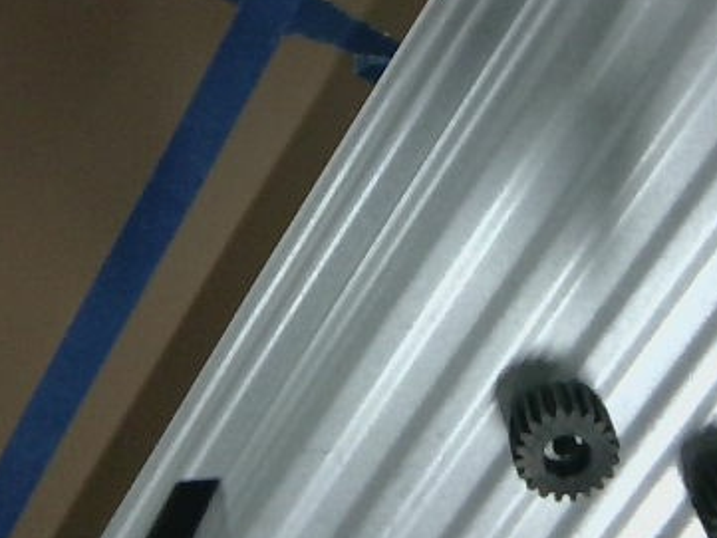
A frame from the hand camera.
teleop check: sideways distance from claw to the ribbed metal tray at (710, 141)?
For the ribbed metal tray at (710, 141): 4.3 cm to the right.

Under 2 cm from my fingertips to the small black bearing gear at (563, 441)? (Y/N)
N

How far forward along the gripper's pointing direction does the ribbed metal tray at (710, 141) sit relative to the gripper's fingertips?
It's 2.9 cm.

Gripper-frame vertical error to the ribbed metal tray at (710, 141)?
Go 5.9 cm up.

